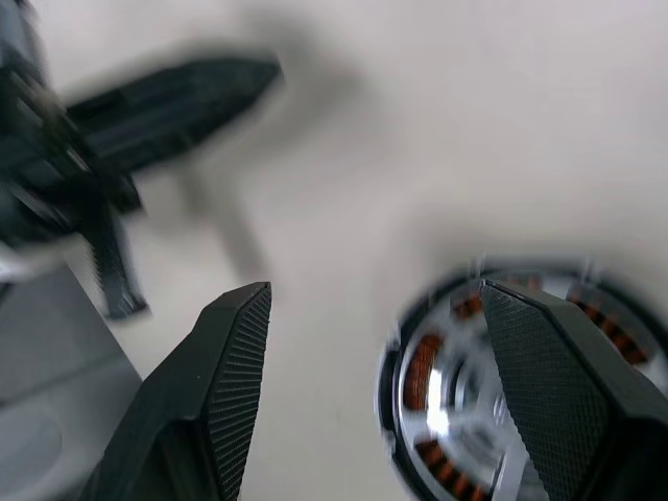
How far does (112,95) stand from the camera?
140 millimetres

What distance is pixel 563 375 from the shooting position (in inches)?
2.71

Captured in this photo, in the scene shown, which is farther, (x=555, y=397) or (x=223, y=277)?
(x=223, y=277)

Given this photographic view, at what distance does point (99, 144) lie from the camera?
0.140 metres

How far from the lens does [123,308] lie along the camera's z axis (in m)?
0.161

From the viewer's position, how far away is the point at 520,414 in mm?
83

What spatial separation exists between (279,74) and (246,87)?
0.61 inches

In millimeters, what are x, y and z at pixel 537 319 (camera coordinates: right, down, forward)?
(38, 13, 77)

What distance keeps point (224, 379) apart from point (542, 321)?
57mm

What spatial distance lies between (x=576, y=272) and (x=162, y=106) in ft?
0.474

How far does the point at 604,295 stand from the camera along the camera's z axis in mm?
116

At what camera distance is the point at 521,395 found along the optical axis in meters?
0.083

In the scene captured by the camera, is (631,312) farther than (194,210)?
No

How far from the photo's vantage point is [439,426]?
0.133 m

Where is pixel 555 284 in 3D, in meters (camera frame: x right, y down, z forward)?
(0.070, 0.010, 0.128)

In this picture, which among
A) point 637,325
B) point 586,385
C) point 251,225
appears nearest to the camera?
point 586,385

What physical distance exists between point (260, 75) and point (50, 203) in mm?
91
